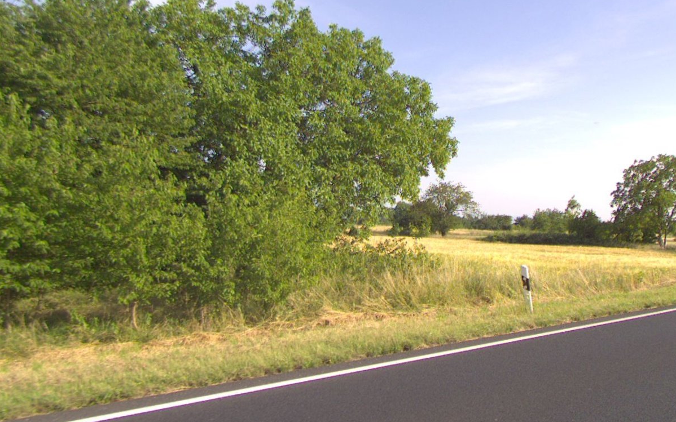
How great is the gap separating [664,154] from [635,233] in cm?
1097

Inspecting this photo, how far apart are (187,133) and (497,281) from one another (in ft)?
38.1

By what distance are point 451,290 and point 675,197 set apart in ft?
176

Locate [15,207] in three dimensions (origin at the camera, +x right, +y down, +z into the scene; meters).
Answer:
(-5.29, -0.04, 9.43)

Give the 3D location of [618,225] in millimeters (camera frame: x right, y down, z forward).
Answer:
(35913, 1809, 70217)

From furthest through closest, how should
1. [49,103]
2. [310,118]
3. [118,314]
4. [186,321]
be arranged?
[310,118], [49,103], [118,314], [186,321]

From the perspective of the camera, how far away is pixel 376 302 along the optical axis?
41.9ft

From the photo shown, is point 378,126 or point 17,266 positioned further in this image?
point 378,126

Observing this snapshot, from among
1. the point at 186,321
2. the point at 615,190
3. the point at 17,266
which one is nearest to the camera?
the point at 17,266

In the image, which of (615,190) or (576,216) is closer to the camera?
(615,190)

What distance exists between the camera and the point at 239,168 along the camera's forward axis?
742 inches

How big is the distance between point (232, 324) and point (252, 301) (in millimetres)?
1640

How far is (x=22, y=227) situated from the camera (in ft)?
31.7

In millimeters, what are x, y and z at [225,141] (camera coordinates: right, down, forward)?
(-4005, -2390, 20398)

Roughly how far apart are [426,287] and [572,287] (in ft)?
21.7

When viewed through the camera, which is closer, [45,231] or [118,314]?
[45,231]

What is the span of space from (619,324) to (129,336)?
843 cm

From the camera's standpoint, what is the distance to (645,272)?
64.1 feet

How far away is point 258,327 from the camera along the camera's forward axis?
1103 cm

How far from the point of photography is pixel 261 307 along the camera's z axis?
471 inches

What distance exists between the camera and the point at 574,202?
257 feet

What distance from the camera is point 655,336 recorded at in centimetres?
820

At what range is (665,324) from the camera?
9.36 m
